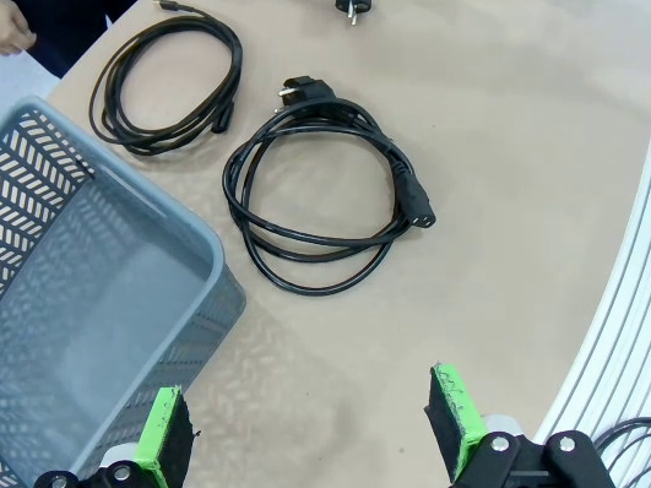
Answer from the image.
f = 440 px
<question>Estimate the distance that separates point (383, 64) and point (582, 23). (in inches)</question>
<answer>roughly 11.1 inches</answer>
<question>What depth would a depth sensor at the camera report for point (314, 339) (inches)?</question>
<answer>The camera is 13.4 inches from point (314, 339).</answer>
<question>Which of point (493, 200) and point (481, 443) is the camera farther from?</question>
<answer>Point (493, 200) is deeper.</answer>
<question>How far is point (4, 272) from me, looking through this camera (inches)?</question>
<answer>13.3 inches, roughly.</answer>
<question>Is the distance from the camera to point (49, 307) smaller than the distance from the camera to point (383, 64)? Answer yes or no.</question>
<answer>Yes</answer>
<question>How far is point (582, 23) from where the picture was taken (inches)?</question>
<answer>Point (582, 23) sits about 17.2 inches away.</answer>
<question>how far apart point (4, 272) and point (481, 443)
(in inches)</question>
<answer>Approximately 16.4 inches.</answer>
